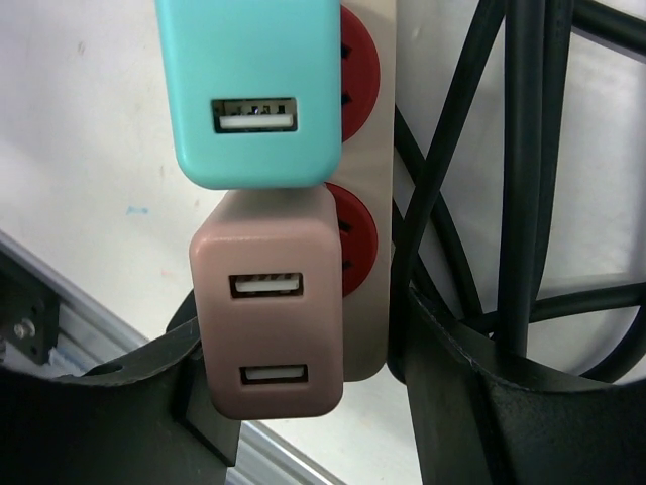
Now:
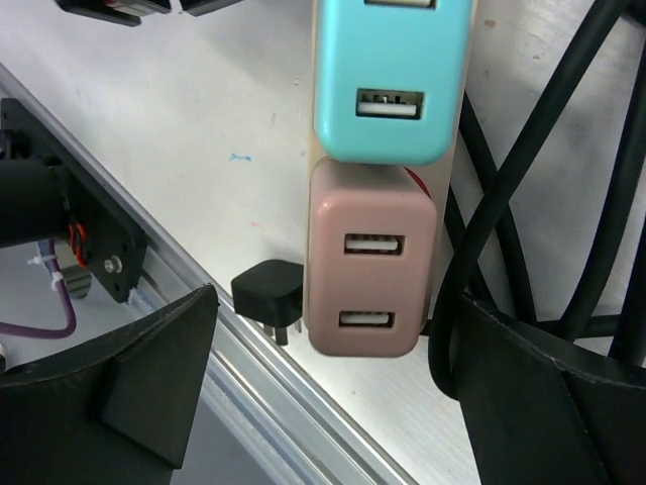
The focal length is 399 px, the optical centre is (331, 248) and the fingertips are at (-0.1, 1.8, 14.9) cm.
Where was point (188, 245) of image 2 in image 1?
[102, 299]
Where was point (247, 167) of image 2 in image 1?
[146, 219]
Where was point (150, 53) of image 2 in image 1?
[24, 110]
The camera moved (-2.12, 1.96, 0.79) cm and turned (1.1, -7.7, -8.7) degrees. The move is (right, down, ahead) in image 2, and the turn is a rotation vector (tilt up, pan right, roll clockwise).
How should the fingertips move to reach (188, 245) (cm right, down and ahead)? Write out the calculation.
Same point in image 1: (102, 299)
Lens distortion: small
With the camera's turn undone = (102, 299) rotated by (-1.1, 7.7, 8.7) degrees = (163, 274)
Disparity in y = 274 − 245 = 29 px
Pixels from centre = 274 − 248 = 26 px
Depth = (focal length × move down − pixels from centre × move ahead) / disparity = (399 × 1.96 − 26 × 0.79) / 29 = (782.04 − 20.54) / 29 = 761.5 / 29 = 26.3 cm
Right of the camera = (x − centre x) × depth / focal length = (188 − 331) × 26.3 / 399 = -9.4 cm
Down from the camera = (y − centre y) × depth / focal length = (245 − 248) × 26.3 / 399 = -0.2 cm
From the fingertips = (right, down, depth) − fingertips = (-9.4, -0.2, 26.3) − (-0.1, 1.8, 14.9) = (-9.3, -2.0, 11.4) cm
Between the fingers? no
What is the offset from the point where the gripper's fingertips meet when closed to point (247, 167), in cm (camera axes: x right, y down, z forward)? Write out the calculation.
Same point in image 1: (146, 219)
Lens distortion: small
With the camera's turn undone = (146, 219) rotated by (-1.1, 7.7, 8.7) degrees = (213, 206)
Disparity in y = 206 − 167 = 39 px
Pixels from centre = 206 − 248 = -42 px
Depth = (focal length × move down − pixels from centre × move ahead) / disparity = (399 × 1.96 − (-42) × 0.79) / 39 = (782.04 − (-33.18)) / 39 = 815.22 / 39 = 20.9 cm
Right of the camera = (x − centre x) × depth / focal length = (247 − 331) × 20.9 / 399 = -4.4 cm
Down from the camera = (y − centre y) × depth / focal length = (167 − 248) × 20.9 / 399 = -4.2 cm
From the fingertips = (right, down, depth) − fingertips = (-4.4, -4.2, 20.9) − (-0.1, 1.8, 14.9) = (-4.3, -6.0, 6.0) cm
Between the fingers? no
